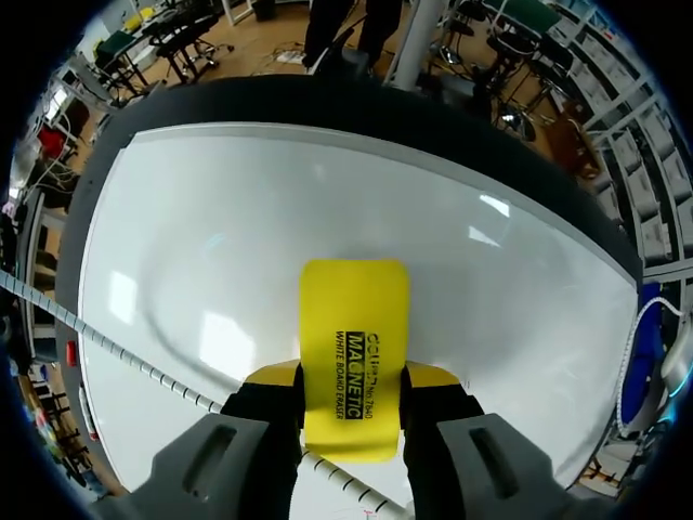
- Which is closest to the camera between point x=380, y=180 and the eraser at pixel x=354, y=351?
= eraser at pixel x=354, y=351
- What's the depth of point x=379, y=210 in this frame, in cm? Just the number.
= 14
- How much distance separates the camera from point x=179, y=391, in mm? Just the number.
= 117
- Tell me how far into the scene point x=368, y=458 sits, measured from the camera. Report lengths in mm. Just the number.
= 81
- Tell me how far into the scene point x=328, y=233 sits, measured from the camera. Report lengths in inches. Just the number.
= 5
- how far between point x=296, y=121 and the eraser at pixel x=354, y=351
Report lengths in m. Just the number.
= 0.17
